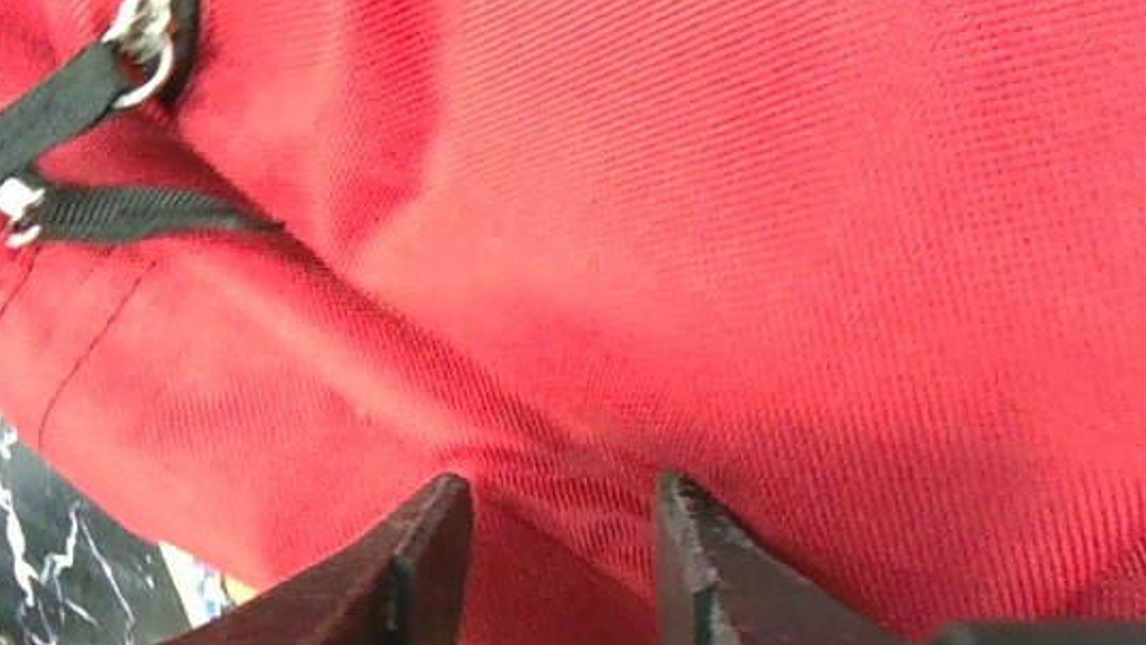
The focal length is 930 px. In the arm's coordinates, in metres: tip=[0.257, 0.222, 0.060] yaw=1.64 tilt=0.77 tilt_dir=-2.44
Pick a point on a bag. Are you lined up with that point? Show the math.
Bag: at (909, 193)
Where the gripper would land, going straight down: (561, 491)
Error right in the image ≈ 0.052 m
Error up in the image ≈ 0.050 m
Image right, in the arm's axes = (cos(yaw), sin(yaw)) = (cos(1.64), sin(1.64)) = (-0.069, 0.998)
Image up, in the arm's axes = (-sin(yaw), cos(yaw)) = (-0.998, -0.069)
Move = error right × image right + error up × image up = 0.052 × (-0.069, 0.998) + 0.050 × (-0.998, -0.069) = (-0.053, 0.048) m
New position = tip + move = (0.257, 0.222) + (-0.053, 0.048) = (0.204, 0.270) m
Distance to move = √((-0.053)² + 0.048²) = 0.072 m
Lined up (within 0.02 m)? 0.072 ≥ 0.02, so no
